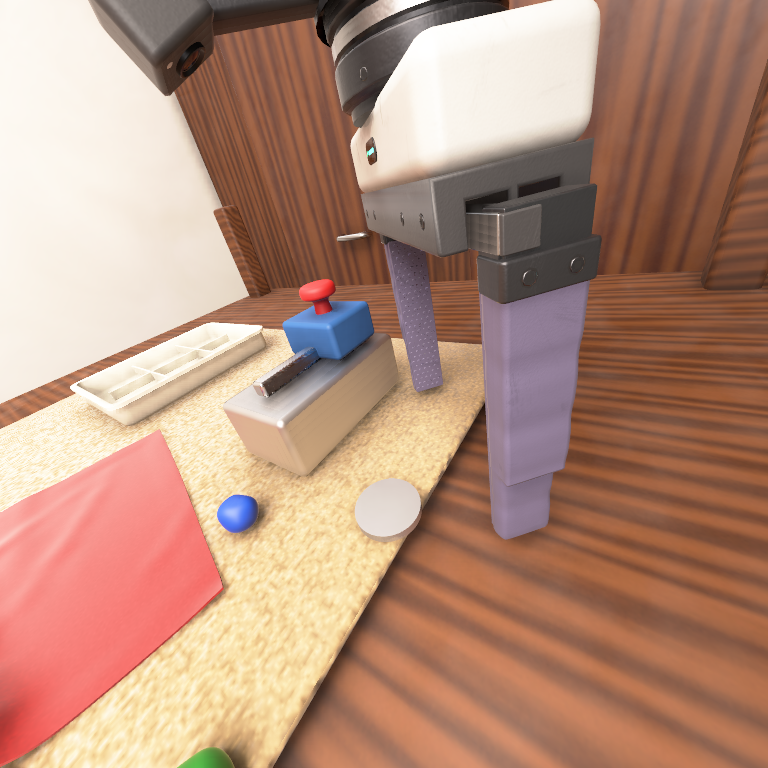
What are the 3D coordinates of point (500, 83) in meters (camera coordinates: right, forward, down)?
(0.027, 0.073, -0.070)

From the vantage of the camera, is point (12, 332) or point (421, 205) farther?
point (12, 332)

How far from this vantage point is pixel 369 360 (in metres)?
0.254

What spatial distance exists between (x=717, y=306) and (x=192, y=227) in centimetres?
128.1

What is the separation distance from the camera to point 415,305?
0.231 m

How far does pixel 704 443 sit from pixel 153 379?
535 millimetres

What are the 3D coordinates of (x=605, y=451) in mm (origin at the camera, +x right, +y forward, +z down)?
(141, 202, 43)

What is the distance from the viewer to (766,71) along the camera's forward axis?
275mm

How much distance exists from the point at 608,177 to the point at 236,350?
2.150 feet

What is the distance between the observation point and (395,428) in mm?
242

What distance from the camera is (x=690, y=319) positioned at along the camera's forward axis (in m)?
0.310

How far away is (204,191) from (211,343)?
903mm

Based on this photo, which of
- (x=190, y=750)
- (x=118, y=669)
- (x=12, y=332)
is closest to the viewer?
(x=190, y=750)

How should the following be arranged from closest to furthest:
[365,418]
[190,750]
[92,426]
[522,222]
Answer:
1. [522,222]
2. [190,750]
3. [365,418]
4. [92,426]

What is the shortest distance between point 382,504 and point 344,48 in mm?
195

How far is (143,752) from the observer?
0.383 ft

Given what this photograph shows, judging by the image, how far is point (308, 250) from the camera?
3.226ft

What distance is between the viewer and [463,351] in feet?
1.056

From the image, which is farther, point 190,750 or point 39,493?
point 39,493

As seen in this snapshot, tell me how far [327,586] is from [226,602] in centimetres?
5.2

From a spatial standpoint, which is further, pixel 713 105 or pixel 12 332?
pixel 12 332

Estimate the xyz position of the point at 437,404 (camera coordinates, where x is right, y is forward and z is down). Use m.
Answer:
(0.043, 0.257, 0.017)

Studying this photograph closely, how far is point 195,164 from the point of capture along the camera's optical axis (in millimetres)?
1021
